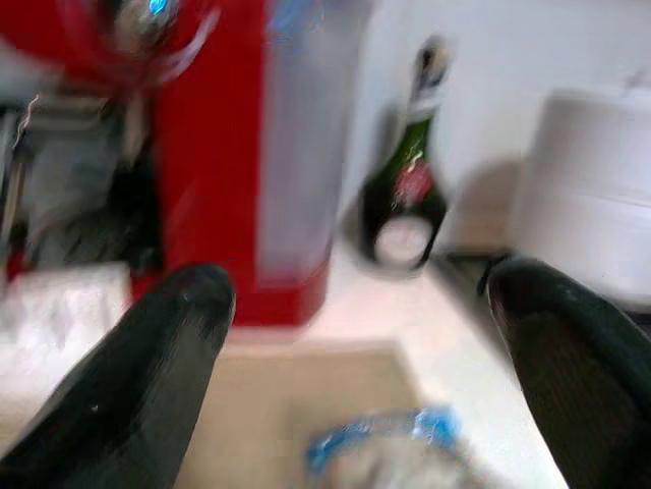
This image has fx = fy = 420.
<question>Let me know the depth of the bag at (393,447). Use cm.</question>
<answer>26 cm</answer>
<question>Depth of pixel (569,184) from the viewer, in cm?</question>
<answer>38 cm</answer>
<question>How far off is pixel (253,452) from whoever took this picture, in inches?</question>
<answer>10 in</answer>
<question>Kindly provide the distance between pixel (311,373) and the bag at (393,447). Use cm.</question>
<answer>8 cm</answer>
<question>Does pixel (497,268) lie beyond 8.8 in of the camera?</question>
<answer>no</answer>
